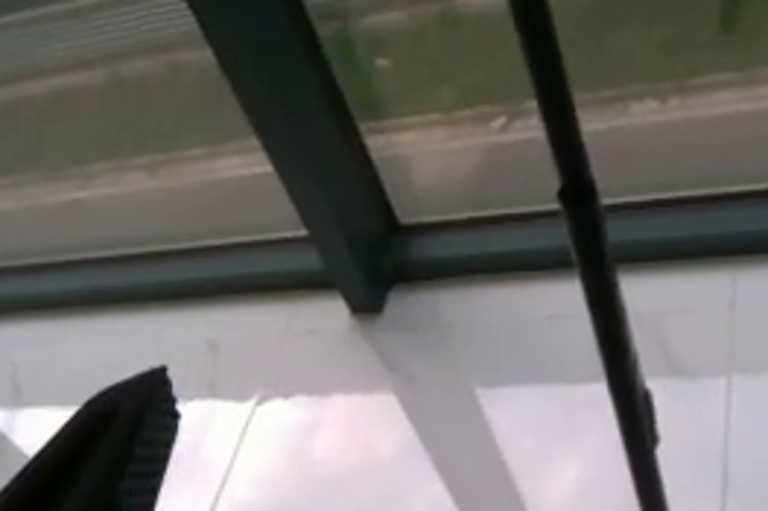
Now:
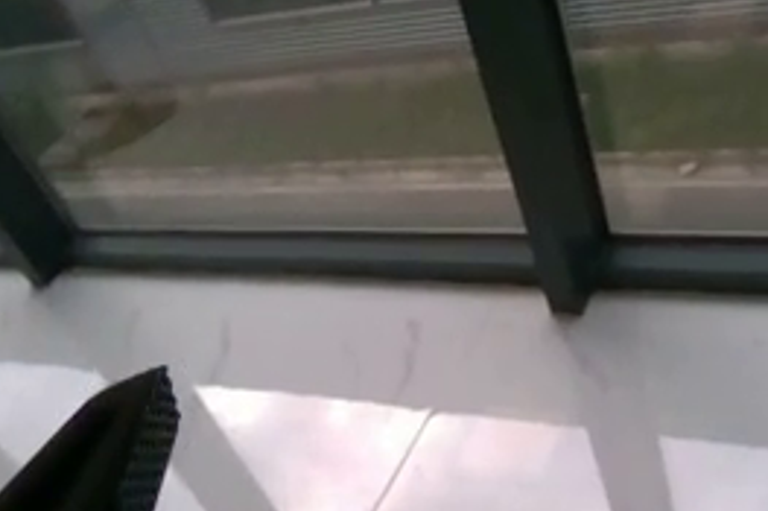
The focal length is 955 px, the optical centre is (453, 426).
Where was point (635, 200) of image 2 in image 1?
[421, 184]
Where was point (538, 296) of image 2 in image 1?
[336, 298]
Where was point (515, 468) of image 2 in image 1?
[333, 482]
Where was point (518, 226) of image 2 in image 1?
[299, 227]
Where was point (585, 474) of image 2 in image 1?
[404, 478]
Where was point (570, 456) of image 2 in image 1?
[387, 462]
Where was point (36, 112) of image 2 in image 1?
out of view
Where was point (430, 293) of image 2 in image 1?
[227, 307]
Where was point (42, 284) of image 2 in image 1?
out of view
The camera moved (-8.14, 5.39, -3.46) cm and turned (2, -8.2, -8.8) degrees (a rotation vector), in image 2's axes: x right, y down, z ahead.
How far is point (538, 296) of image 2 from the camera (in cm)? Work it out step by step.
In image 1: (336, 298)
Lens distortion: small
With the camera's turn undone = (336, 298) rotated by (-2, 8.2, 8.8) degrees = (491, 327)
Parallax in x = 491 - 538 = -47 px
Pixels from centre = 491 - 453 = 38 px
Depth = (focal length · move right - pixels from centre · move ahead) / parallax = (955 · (-8.14) - 38 · (-3.46)) / (-47) = (-7773.7 - (-131.48)) / (-47) = -7642.22 / (-47) = 162.6 cm
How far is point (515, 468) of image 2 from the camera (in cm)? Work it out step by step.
In image 1: (333, 482)
Lens distortion: small
With the camera's turn undone = (333, 482) rotated by (-2, 8.2, 8.8) degrees = (460, 506)
Parallax in x = 460 - 515 = -55 px
Pixels from centre = 460 - 453 = 7 px
Depth = (focal length · move right - pixels from centre · move ahead) / parallax = (955 · (-8.14) - 7 · (-3.46)) / (-55) = (-7773.7 - (-24.22)) / (-55) = -7749.48 / (-55) = 140.9 cm
